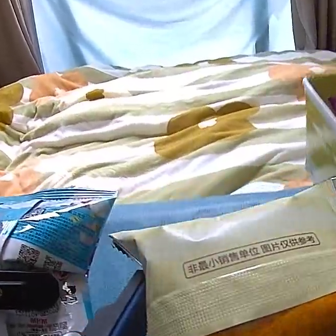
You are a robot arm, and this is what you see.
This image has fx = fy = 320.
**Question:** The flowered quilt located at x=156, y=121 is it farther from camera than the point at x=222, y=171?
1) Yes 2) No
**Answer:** 1) Yes

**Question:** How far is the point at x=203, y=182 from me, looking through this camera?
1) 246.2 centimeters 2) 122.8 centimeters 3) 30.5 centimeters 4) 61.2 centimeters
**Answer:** 4) 61.2 centimeters

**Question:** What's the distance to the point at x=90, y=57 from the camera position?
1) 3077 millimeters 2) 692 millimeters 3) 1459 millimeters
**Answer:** 3) 1459 millimeters

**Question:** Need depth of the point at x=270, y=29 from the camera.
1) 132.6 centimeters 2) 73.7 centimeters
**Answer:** 1) 132.6 centimeters

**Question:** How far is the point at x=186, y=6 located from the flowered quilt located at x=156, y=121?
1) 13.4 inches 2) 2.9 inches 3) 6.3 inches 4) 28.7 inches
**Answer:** 4) 28.7 inches

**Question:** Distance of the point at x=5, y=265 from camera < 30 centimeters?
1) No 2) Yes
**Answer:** 2) Yes

